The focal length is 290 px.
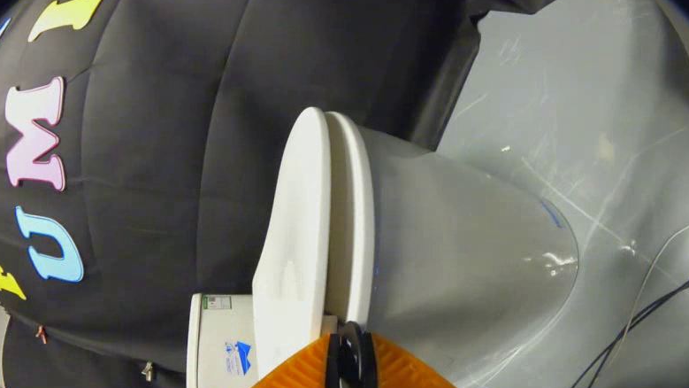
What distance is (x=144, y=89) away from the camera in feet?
1.730

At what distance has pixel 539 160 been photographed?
0.487 meters

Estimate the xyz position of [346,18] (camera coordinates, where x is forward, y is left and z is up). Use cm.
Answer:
(58.0, -0.1, 49.0)

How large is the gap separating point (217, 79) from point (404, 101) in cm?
46.9

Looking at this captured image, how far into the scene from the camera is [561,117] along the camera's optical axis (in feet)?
1.460

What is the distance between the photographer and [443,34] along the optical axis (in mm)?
649

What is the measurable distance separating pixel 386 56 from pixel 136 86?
24.25 inches

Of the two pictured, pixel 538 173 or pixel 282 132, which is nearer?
pixel 538 173

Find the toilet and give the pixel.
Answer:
(467, 262)

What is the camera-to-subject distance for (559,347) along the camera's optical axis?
313 mm

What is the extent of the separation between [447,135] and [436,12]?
0.411 meters

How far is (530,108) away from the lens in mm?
520

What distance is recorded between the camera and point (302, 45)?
0.592 m

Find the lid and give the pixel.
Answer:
(296, 236)

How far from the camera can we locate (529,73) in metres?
0.518

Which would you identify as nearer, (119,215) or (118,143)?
(118,143)

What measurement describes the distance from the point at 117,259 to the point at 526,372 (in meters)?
1.106

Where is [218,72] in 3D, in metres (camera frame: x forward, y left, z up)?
(0.570, 0.289, 0.327)

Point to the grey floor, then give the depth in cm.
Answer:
(574, 94), 40.6 cm

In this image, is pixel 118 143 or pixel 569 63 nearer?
pixel 569 63
